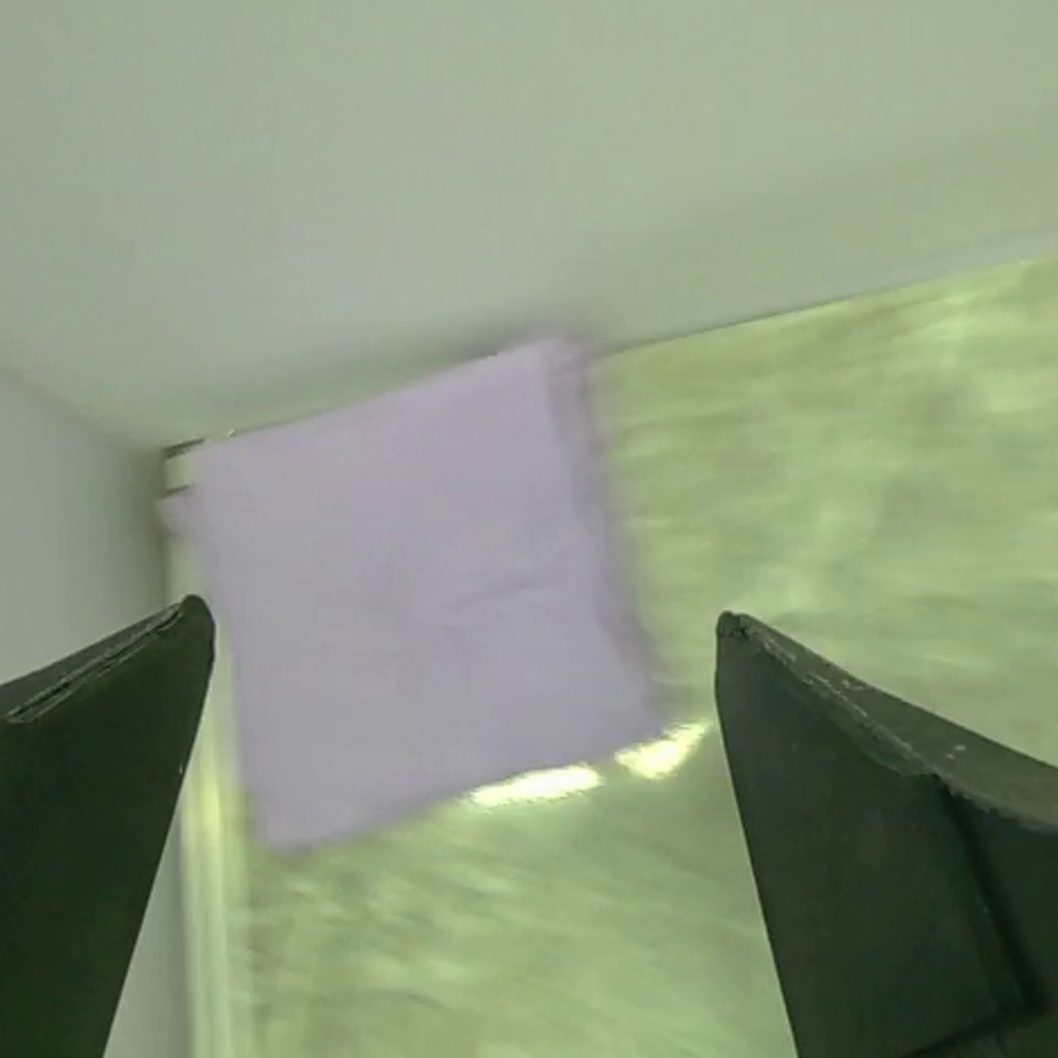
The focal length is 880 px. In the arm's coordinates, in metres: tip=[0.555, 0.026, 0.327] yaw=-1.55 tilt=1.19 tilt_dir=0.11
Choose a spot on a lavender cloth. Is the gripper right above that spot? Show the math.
Lavender cloth: pixel (410, 552)
Spot straight below the gripper: (618, 741)
Error right in the picture ≈ -0.111 m
Error up in the picture ≈ 0.101 m
Picture right, in the arm's axes = (cos(yaw), sin(yaw)) = (cos(-1.55), sin(-1.55)) = (0.021, -1.000)
Picture up, in the arm's axes = (-sin(yaw), cos(yaw)) = (1.000, 0.021)
Move = error right * picture right + error up * picture up = -0.111 * (0.021, -1.000) + 0.101 * (1.000, 0.021) = (0.099, 0.113) m
Goal = tip + move = (0.555, 0.026) + (0.099, 0.113) = (0.654, 0.139) m
Distance to move = sqrt(0.099^2 + 0.113^2) = 0.150 m
Lined up (within 0.02 m)? 0.150 >= 0.02, so no
